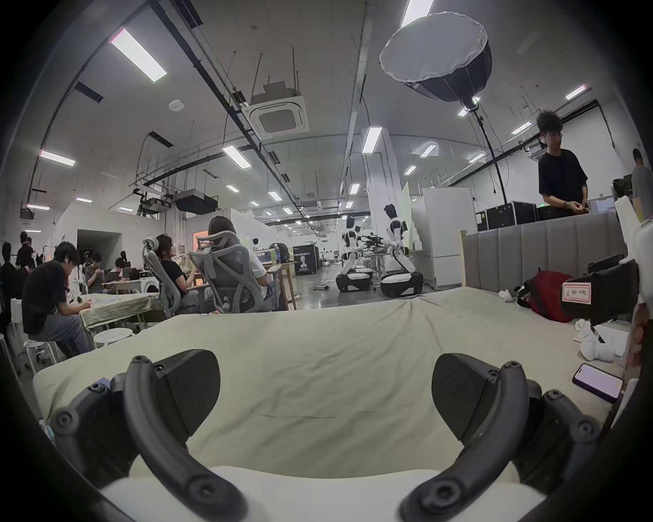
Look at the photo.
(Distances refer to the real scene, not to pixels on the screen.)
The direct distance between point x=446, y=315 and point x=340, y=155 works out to 7.32 meters.
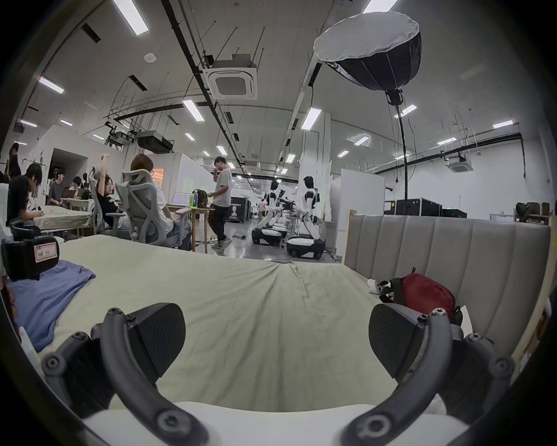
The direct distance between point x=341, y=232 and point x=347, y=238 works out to 2.13 meters.
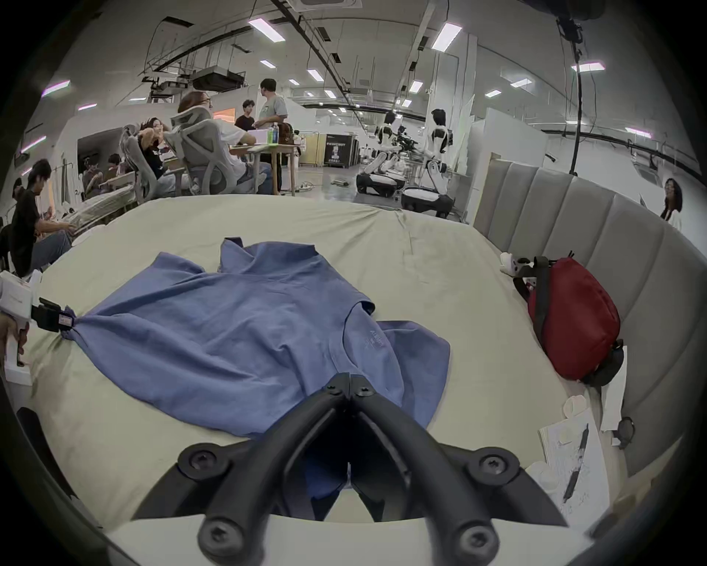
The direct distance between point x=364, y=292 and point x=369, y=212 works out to 0.53 meters.
